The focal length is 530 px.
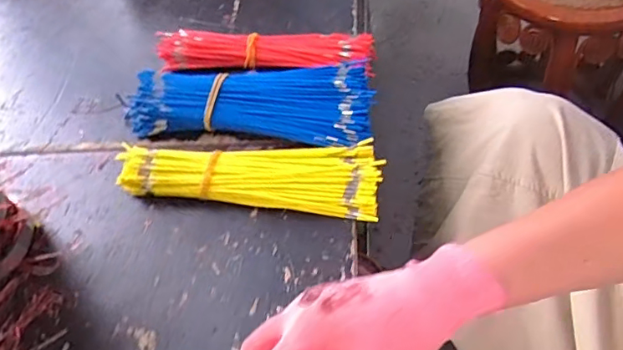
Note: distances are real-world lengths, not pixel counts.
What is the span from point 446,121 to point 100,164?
1.247 feet

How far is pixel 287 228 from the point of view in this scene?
0.47 meters

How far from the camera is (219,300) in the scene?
1.443 ft

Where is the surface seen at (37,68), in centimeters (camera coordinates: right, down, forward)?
(-32.4, -12.8, 65.2)

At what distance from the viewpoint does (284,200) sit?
47.1cm

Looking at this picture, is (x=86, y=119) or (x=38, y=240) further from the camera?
(x=86, y=119)

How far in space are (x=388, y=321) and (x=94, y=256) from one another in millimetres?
305

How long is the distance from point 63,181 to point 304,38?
0.28 meters

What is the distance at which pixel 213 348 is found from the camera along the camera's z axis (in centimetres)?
41.8

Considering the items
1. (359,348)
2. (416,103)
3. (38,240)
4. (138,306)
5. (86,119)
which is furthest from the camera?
(416,103)

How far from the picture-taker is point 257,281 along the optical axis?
0.44m

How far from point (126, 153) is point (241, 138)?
107 mm

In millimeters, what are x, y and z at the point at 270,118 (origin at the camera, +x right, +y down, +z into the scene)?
(-39, -56, 519)

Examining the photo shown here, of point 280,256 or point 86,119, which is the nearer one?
point 280,256

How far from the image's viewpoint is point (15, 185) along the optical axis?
0.53 meters

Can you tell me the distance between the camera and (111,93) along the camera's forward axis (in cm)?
60.8

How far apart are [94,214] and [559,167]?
43.6 cm

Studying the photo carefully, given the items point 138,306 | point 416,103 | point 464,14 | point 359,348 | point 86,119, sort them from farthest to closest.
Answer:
point 464,14, point 416,103, point 86,119, point 138,306, point 359,348

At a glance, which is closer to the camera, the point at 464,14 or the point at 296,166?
the point at 296,166

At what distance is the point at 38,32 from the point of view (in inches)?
27.55

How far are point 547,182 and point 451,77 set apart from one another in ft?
2.90

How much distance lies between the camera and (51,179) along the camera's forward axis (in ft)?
1.76

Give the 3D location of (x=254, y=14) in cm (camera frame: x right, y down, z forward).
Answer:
(-7.2, -20.6, 67.5)
